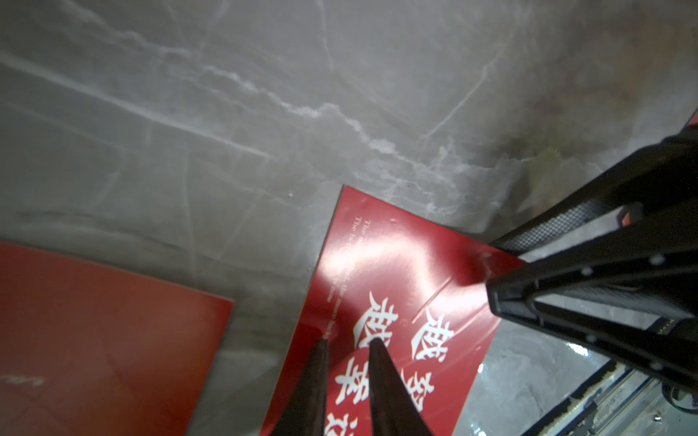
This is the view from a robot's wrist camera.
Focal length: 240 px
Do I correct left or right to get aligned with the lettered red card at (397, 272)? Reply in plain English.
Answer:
Relative to the end effector, the lettered red card at (397, 272) falls on the right.
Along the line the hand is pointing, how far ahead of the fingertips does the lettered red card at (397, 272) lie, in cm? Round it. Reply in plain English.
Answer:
Measured along the approach axis, the fingertips are short of the lettered red card at (397, 272) by 2 cm.
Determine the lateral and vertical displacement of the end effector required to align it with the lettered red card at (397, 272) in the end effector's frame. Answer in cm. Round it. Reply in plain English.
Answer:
The alignment correction needed for the lettered red card at (397, 272) in the gripper frame is 2 cm right and 2 cm up.
